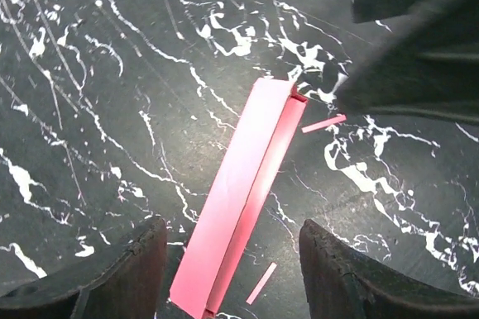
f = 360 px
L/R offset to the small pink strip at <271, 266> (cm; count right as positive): +2.8
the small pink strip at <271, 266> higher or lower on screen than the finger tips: lower
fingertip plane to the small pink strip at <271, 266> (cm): 3.9
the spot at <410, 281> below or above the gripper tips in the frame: below
